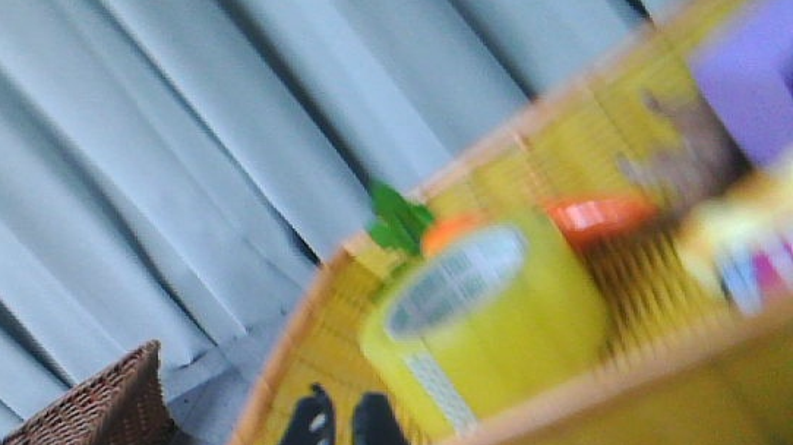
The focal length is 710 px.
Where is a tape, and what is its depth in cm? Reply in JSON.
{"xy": [486, 312], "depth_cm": 31.0}
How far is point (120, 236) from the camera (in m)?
0.756
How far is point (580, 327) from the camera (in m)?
0.326
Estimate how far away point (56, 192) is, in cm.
73.8
